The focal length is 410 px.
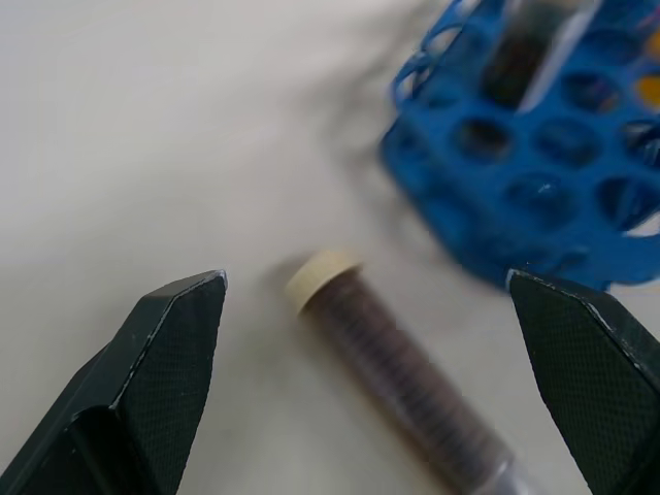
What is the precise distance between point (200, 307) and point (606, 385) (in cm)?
7.6

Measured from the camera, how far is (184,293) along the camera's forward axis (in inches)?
3.05

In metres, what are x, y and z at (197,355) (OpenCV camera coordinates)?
(-0.027, 0.022, 0.081)

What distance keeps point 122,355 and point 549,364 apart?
80 mm

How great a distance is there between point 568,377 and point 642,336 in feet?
0.056

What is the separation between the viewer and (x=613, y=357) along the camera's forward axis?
64 millimetres

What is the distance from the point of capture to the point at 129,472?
0.199 ft

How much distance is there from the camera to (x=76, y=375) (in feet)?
0.200

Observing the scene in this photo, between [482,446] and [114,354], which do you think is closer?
[114,354]

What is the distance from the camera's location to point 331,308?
0.503ft

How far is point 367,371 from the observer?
0.147m

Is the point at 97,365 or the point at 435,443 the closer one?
the point at 97,365

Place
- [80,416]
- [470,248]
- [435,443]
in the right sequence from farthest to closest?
[470,248], [435,443], [80,416]

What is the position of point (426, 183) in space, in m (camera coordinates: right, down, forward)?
(0.044, -0.031, 0.190)

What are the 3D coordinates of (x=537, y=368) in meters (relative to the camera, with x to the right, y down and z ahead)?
(0.045, 0.027, 0.089)

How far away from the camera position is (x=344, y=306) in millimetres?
153

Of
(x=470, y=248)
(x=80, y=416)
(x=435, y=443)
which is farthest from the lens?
(x=470, y=248)

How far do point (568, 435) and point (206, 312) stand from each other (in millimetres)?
76

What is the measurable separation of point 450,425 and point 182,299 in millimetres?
105

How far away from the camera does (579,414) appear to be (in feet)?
0.241

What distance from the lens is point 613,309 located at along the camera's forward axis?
7.0 cm

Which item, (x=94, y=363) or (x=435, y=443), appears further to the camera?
(x=435, y=443)

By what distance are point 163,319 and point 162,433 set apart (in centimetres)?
1.8
